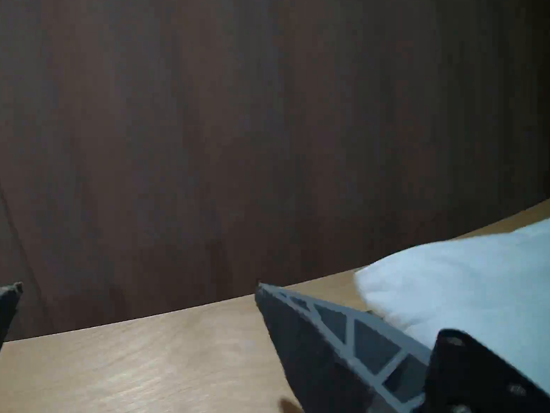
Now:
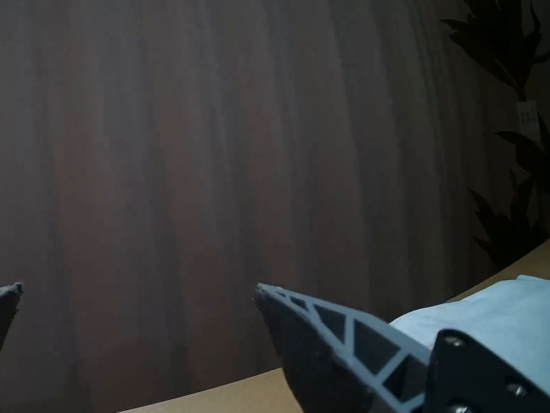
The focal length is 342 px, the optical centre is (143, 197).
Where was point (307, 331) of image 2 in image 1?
on the gripper
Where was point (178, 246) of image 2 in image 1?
[203, 135]
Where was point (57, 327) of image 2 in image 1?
[85, 227]
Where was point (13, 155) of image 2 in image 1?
[10, 57]
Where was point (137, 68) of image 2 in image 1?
out of view
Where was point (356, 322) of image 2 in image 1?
on the gripper
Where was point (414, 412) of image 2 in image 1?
on the gripper
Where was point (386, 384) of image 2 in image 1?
on the gripper
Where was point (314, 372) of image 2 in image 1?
on the gripper
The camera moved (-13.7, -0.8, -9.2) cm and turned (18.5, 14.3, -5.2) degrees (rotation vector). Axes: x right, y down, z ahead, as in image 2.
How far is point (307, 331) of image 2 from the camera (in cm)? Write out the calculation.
In image 1: it moves with the camera, so can't triangulate
Depth by eye ≈ 8.1 cm
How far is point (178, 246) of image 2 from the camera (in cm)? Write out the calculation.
In image 1: (203, 135)
Lens distortion: small
Without the rotation = (203, 135) rotated by (-18.5, -14.3, 5.2) degrees = (117, 249)
Parallax in x = 117 - 178 = -61 px
Pixels from centre = 117 - 143 = -26 px
Depth = (focal length × move right - pixels from centre × move ahead) / parallax = (342 × (-13.7) - (-26) × (-9.2)) / (-61) = (-4685.4 - 239.2) / (-61) = -4924.6 / (-61) = 80.7 cm
